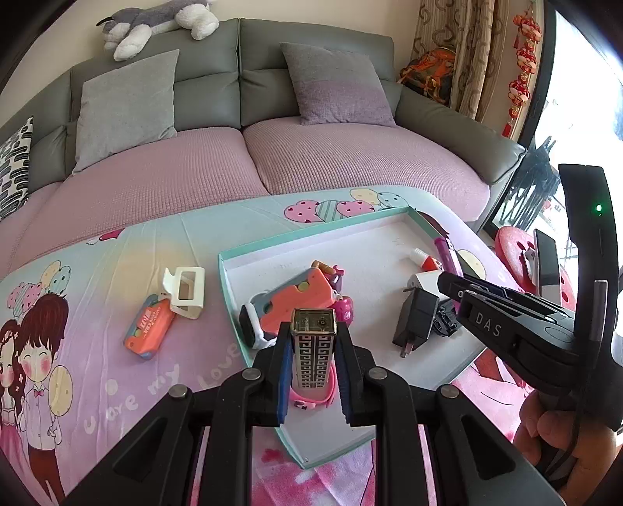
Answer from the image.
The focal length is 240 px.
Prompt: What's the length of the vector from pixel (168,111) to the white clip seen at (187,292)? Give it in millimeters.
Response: Around 715mm

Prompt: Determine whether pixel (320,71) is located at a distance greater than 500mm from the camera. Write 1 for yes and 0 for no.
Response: 1

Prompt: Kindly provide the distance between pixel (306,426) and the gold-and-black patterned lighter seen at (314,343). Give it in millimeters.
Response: Around 122mm

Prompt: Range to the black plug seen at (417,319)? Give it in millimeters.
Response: Around 208mm

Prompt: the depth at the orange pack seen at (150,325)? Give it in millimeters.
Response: Around 201mm

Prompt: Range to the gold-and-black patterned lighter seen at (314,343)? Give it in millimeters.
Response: Around 108mm

